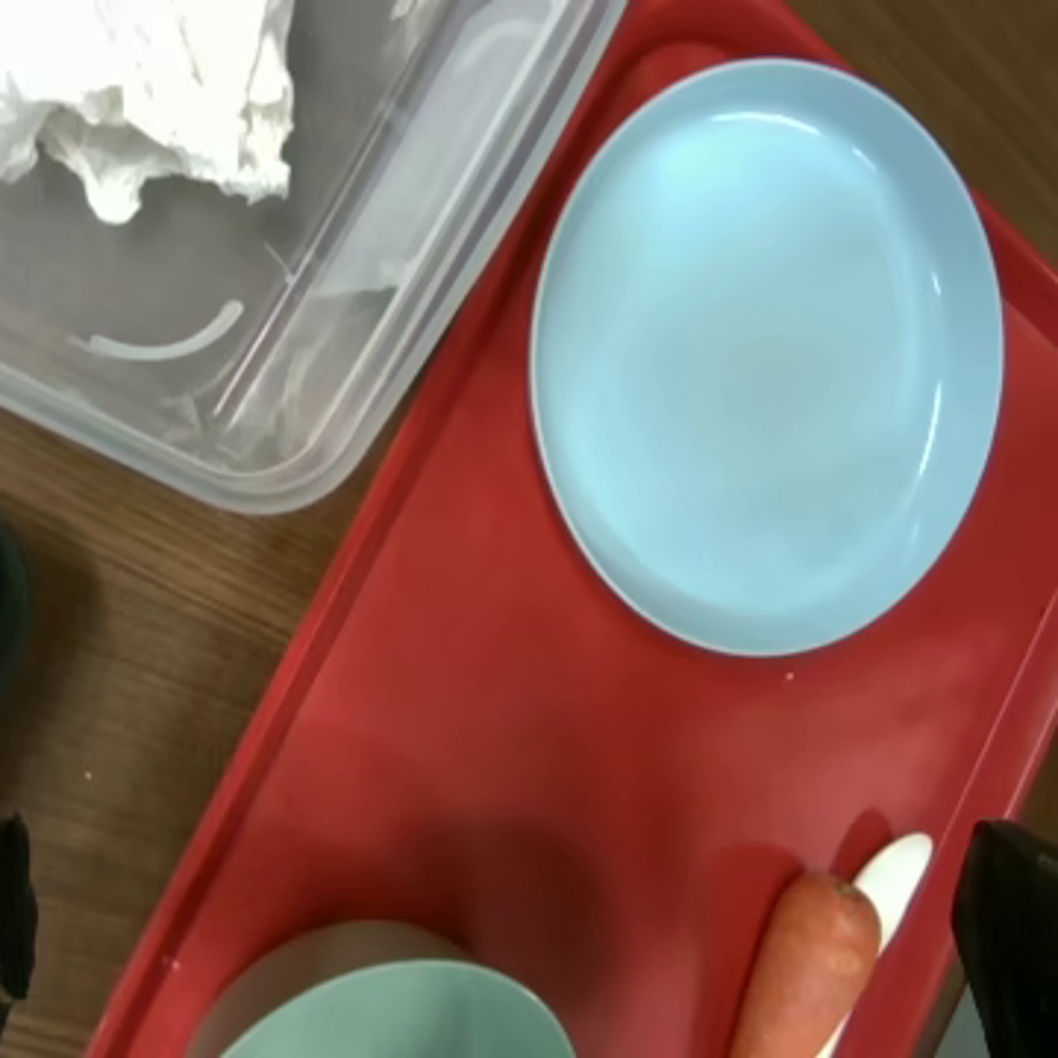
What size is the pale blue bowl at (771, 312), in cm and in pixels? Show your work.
Physical size: about 18.8 cm
Edge pixels: (767, 63), (767, 653)
Apparent size = 653 - 63 = 590 px
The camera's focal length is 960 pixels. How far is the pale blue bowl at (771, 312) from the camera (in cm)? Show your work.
Depth = focal length * physical size / apparent size = 960 * 18.8 / 590 = 30.6 cm
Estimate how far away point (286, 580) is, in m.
0.268
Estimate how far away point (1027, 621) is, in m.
0.389
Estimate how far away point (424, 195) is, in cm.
26.2
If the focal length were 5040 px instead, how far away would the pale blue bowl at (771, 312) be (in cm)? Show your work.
Depth = focal length * physical size / apparent size = 5040 * 18.8 / 590 = 160.6 cm
